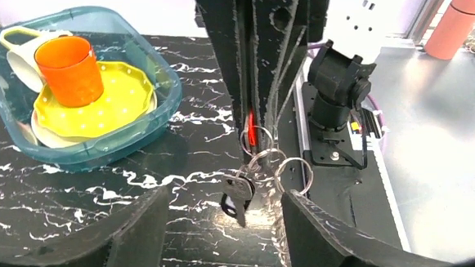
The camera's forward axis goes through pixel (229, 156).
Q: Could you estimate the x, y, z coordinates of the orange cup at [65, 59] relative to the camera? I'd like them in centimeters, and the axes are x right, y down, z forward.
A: (-27.3, -16.3, 52.8)
